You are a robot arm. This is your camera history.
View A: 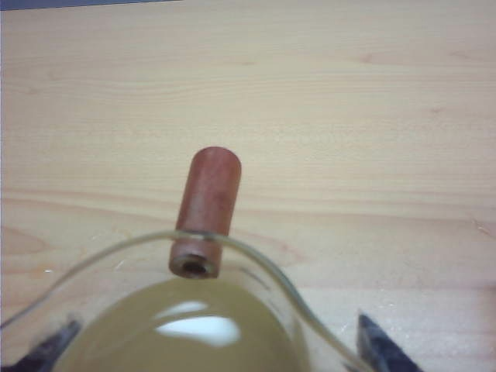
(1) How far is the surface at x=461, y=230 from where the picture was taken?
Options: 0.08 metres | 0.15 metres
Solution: 0.15 metres
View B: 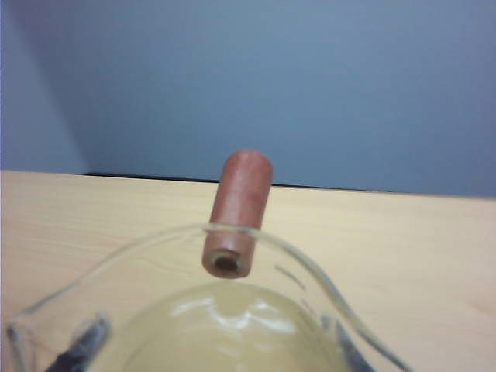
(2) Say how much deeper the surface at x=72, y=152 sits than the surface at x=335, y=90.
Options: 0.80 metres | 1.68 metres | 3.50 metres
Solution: 0.80 metres
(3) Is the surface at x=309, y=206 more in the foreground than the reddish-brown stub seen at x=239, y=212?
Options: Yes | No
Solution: No
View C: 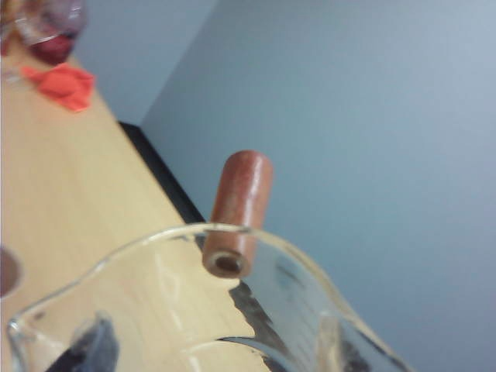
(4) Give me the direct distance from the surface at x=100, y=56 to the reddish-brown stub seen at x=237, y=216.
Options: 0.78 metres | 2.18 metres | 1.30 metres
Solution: 2.18 metres
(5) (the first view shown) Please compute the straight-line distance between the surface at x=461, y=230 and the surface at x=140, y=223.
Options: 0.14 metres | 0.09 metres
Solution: 0.14 metres
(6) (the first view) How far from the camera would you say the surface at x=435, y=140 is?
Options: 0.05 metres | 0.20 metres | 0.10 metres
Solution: 0.20 metres
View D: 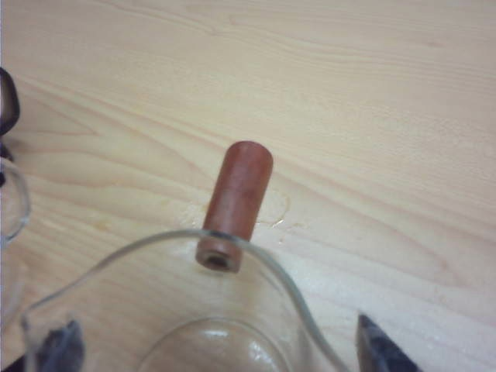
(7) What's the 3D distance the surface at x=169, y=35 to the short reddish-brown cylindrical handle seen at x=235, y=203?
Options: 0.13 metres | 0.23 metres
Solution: 0.23 metres
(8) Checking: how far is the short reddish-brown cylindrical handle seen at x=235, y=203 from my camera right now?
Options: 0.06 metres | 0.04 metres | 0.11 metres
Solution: 0.11 metres
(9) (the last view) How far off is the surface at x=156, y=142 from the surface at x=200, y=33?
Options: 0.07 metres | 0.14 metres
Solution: 0.14 metres
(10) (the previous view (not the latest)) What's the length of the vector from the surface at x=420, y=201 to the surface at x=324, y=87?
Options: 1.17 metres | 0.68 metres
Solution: 0.68 metres
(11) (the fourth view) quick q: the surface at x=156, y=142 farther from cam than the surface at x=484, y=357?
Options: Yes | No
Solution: Yes
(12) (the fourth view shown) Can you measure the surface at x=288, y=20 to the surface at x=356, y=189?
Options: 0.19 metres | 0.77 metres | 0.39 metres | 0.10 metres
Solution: 0.19 metres
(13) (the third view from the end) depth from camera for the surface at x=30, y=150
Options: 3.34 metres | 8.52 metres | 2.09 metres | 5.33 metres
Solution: 2.09 metres
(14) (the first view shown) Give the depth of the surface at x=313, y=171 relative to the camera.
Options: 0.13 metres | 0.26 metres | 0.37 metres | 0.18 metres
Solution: 0.18 metres
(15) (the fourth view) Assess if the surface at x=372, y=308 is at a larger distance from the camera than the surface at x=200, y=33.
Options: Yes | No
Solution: No
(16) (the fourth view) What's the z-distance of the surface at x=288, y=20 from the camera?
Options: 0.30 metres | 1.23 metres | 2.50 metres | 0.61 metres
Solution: 0.30 metres
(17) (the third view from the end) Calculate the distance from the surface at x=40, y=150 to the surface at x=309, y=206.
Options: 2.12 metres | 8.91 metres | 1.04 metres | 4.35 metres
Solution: 2.12 metres
